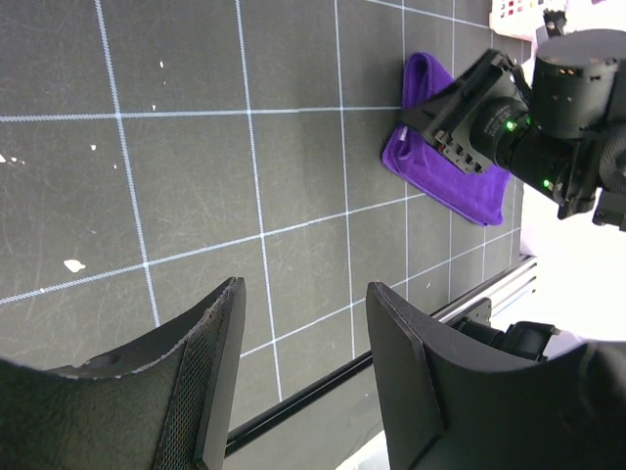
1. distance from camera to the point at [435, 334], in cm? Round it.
9
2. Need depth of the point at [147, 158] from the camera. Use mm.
279
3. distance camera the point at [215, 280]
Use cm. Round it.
33
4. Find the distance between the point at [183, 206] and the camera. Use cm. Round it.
30
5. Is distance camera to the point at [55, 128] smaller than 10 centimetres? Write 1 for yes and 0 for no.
0
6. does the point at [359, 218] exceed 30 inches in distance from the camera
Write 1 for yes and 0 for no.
0
